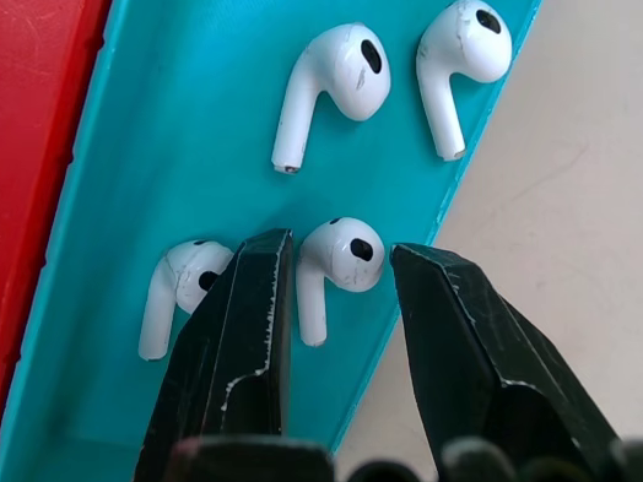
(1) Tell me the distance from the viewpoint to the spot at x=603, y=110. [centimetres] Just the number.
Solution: 11.8
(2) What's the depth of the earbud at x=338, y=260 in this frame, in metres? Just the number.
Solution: 0.098
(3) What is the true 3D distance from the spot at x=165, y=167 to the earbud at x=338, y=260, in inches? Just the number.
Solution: 1.6
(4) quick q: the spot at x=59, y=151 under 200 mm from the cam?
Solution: yes
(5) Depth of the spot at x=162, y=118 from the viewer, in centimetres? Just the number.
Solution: 9.5
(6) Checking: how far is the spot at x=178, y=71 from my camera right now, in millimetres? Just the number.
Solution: 93
